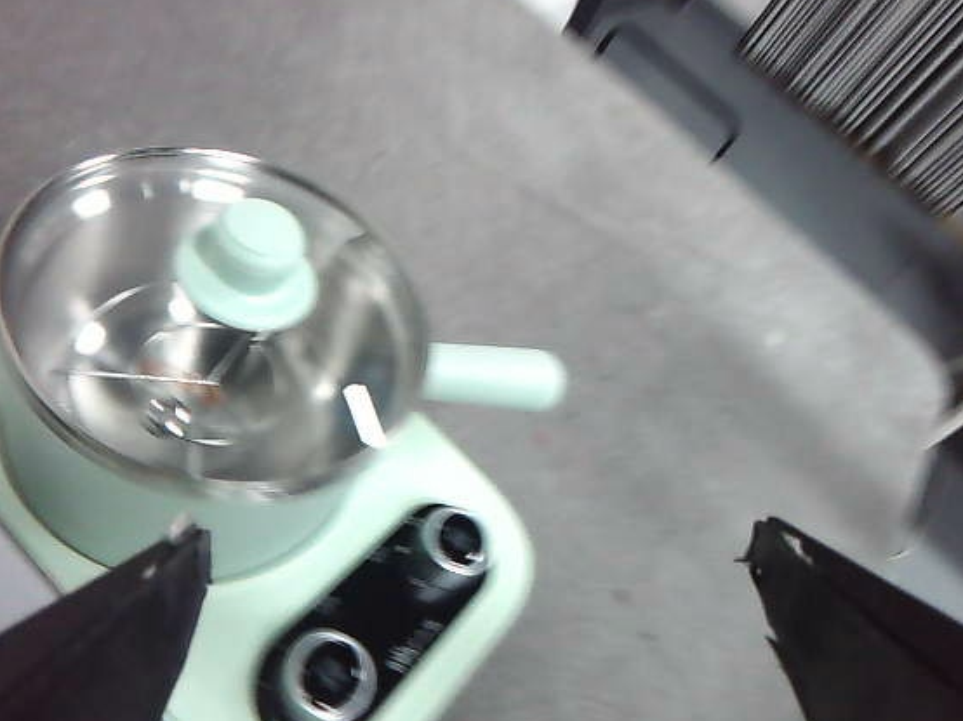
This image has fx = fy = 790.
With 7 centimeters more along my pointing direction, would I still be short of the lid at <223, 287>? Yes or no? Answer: yes
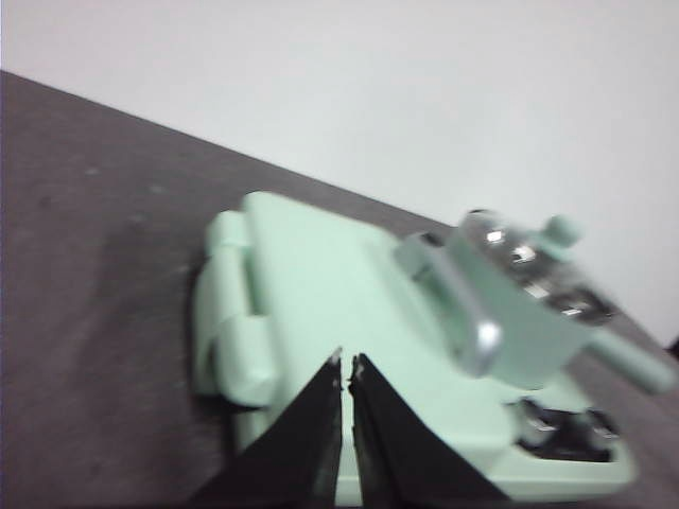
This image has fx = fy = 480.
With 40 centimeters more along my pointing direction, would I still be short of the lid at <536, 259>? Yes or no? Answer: no
